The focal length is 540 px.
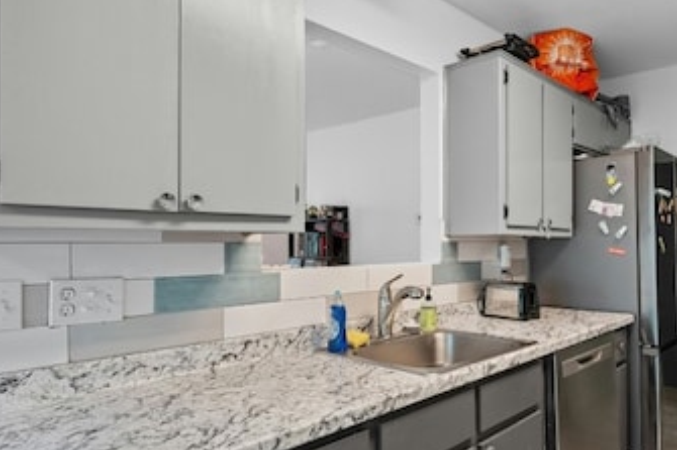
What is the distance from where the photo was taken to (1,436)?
121cm

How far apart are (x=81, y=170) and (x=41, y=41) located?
26cm

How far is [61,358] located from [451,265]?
1.72 m

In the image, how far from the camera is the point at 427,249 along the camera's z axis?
8.68 ft

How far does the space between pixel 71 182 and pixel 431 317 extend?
1440mm

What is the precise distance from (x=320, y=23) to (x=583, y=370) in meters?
1.75

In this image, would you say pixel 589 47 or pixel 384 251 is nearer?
pixel 589 47

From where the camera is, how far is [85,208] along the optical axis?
129 cm

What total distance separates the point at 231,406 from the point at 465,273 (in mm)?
1694

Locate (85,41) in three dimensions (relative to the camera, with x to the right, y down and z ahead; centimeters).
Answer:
(-52, -39, 128)

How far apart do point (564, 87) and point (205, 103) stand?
2.13m

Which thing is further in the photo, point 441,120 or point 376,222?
point 376,222

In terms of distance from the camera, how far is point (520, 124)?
2.50 m

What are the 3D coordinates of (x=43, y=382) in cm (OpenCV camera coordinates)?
(-68, 38, 144)

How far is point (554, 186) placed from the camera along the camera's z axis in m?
2.66

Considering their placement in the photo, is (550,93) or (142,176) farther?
(550,93)

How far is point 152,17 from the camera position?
138 centimetres

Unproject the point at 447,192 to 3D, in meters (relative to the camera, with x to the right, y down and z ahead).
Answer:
(0.57, -0.16, 2.63)

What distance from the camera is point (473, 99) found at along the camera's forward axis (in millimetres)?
2522

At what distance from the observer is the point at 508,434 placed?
67.2 inches

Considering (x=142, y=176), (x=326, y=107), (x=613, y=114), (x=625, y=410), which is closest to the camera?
(x=142, y=176)

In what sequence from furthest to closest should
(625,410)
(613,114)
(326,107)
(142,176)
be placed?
(326,107) > (613,114) > (625,410) > (142,176)

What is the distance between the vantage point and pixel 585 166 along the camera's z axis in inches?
109
